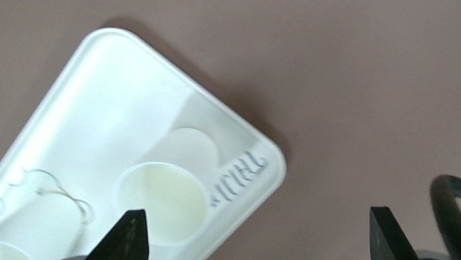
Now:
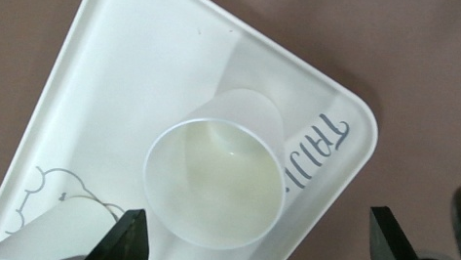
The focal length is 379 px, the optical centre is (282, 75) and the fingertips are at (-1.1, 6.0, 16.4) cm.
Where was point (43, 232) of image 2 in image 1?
[27, 220]
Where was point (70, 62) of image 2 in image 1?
[59, 95]
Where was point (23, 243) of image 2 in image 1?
[12, 229]
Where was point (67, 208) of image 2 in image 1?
[45, 201]
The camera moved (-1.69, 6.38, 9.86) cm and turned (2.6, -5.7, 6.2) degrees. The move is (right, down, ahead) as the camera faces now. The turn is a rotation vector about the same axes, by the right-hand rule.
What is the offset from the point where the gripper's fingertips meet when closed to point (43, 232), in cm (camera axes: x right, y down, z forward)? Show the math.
Match in image 1: (27, 220)
Lens distortion: small
Without the rotation = (27, 220) rotated by (-2.6, 5.7, -6.2) degrees = (91, 255)
Disparity in x = 91 - 43 = 48 px
Pixels from centre = 91 - 282 = -191 px
Depth = (focal length * move right - pixels from centre * move ahead) / disparity = (379 * (-1.69) - (-191) * 9.86) / 48 = (-640.51 - (-1883.26)) / 48 = 1242.75 / 48 = 25.9 cm
Right of the camera ≈ -16.6 cm
Down from the camera ≈ 10.8 cm
Offset = (right, down, depth) - fingertips = (-16.6, 10.8, 25.9) - (-1.1, 6.0, 16.4) = (-15.5, 4.8, 9.5) cm
Between the fingers? no
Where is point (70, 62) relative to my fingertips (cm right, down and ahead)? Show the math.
Match in image 1: (59, 95)
Lens distortion: small
Without the rotation = (59, 95) rotated by (-2.6, 5.7, -6.2) degrees = (110, 132)
Disparity in y = 132 - 62 = 70 px
Pixels from centre = 132 - 75 = 57 px
Depth = (focal length * move down - pixels from centre * move ahead) / disparity = (379 * 6.38 - 57 * 9.86) / 70 = (2418.02 - 562.02) / 70 = 1856 / 70 = 26.5 cm
Right of the camera ≈ -15.0 cm
Down from the camera ≈ -1.0 cm
Offset = (right, down, depth) - fingertips = (-15.0, -1.0, 26.5) - (-1.1, 6.0, 16.4) = (-13.9, -7.0, 10.1) cm
Between the fingers? no
